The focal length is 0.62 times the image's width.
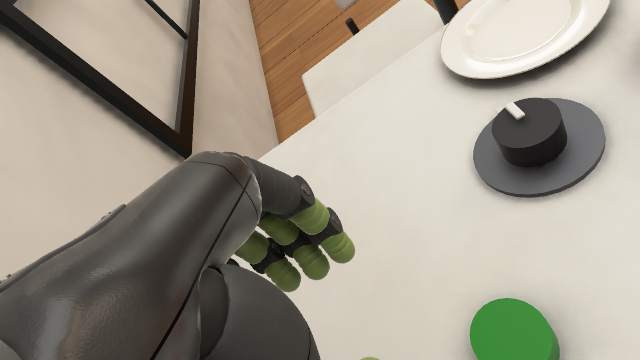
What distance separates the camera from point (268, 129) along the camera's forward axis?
206.6 cm

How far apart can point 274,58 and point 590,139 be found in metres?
2.514

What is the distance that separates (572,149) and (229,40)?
2316 mm

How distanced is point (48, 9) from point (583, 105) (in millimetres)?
1241

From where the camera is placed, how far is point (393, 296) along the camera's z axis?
380 mm

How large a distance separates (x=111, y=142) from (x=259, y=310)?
1.016 meters

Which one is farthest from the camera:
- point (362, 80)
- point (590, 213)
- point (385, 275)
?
point (362, 80)

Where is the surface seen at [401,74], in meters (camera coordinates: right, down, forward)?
(0.112, -0.145, 0.558)

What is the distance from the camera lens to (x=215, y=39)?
2.168m

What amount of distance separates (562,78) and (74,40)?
1.161m

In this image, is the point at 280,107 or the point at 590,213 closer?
the point at 590,213

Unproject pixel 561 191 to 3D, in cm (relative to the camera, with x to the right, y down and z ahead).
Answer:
(20.5, 1.0, 34.4)

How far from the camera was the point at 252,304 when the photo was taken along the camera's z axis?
9.7 cm

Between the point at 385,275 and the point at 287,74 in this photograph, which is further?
the point at 287,74

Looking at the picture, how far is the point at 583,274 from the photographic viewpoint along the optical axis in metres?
0.301

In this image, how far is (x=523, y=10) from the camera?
0.482m

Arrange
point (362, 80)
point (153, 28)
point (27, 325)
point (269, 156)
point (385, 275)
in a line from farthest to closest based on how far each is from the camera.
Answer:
1. point (153, 28)
2. point (362, 80)
3. point (269, 156)
4. point (385, 275)
5. point (27, 325)

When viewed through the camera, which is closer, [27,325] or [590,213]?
[27,325]

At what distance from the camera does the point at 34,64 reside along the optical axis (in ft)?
2.976

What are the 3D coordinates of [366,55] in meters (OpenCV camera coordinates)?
(0.130, -0.348, 1.135)

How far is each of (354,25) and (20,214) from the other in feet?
3.613

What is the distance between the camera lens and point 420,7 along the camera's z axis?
111.1cm

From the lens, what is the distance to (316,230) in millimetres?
190
